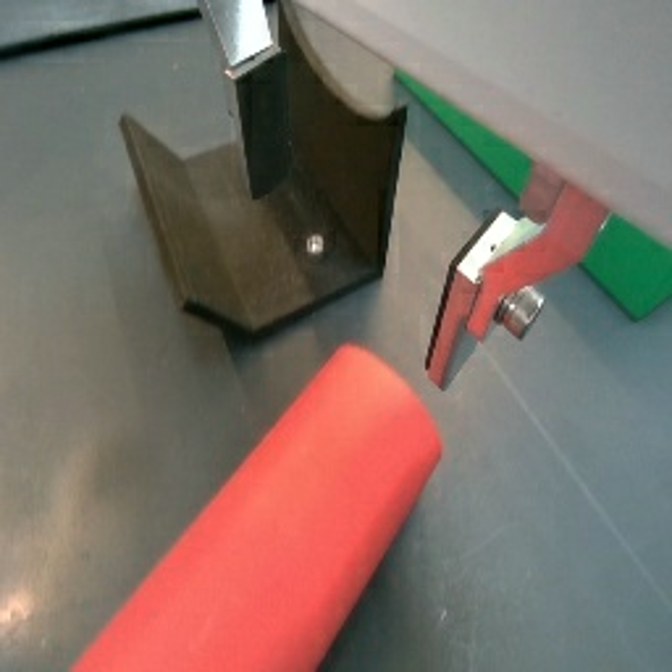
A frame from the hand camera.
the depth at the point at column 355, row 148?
7.9 inches
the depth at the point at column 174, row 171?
9.3 inches
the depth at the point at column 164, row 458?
6.8 inches
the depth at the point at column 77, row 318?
8.1 inches
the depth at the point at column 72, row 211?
9.6 inches
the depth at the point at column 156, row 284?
8.6 inches
